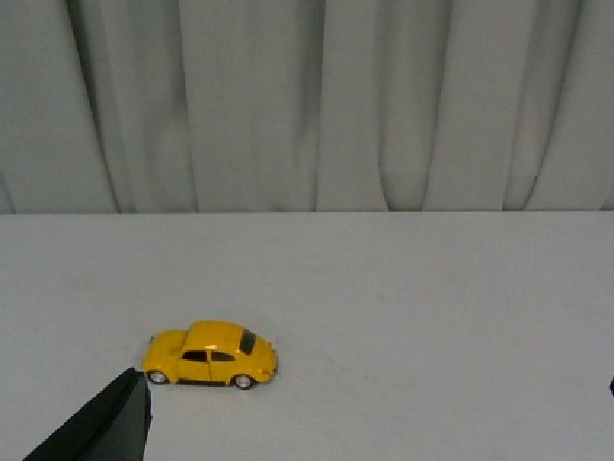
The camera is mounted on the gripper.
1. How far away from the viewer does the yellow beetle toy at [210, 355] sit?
Approximately 0.412 meters.
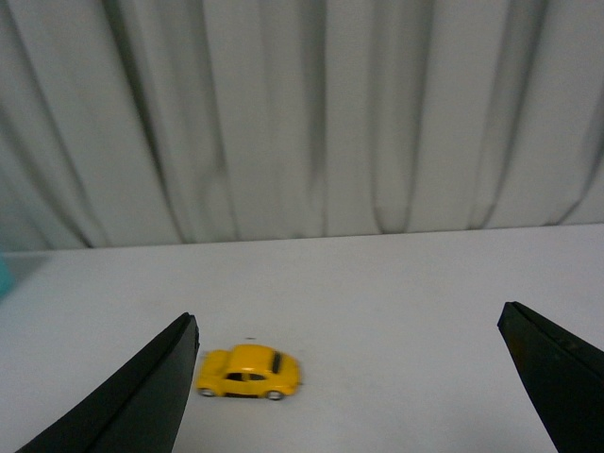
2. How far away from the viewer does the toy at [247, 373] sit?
Approximately 0.356 meters.
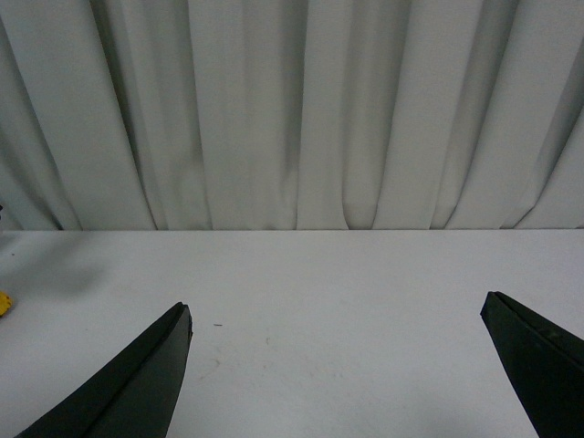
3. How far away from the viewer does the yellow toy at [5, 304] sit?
Approximately 0.448 meters.
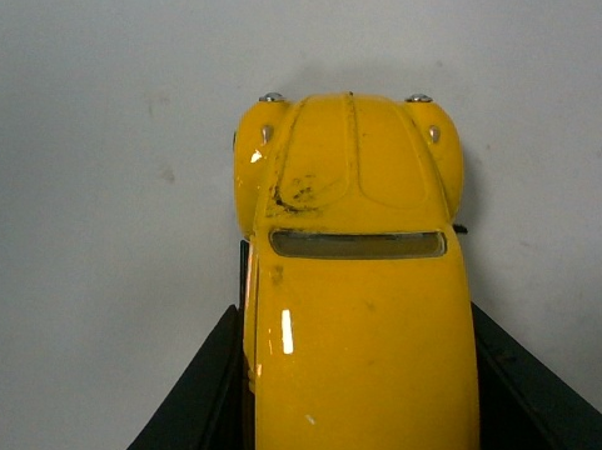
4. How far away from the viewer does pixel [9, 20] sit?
Approximately 0.126 meters.
